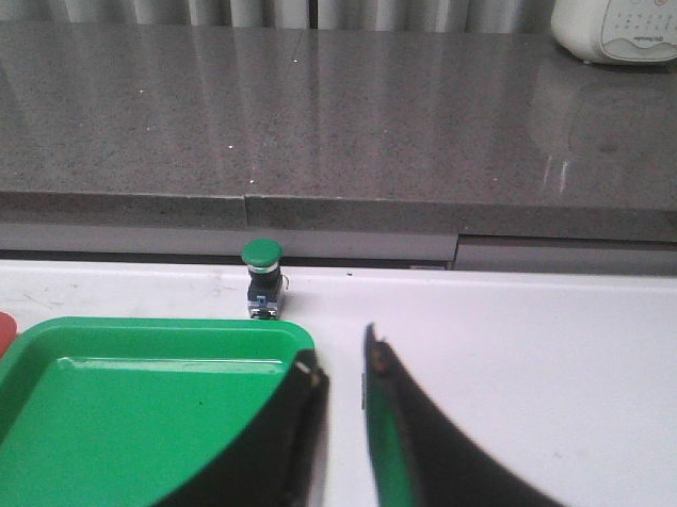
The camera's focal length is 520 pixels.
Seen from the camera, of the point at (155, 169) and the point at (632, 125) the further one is the point at (632, 125).
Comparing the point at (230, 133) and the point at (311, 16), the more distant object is the point at (311, 16).
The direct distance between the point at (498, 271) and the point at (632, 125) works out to 28.5 centimeters.
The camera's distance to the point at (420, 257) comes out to 58.7 centimeters.
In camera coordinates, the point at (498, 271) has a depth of 59.1 centimeters.
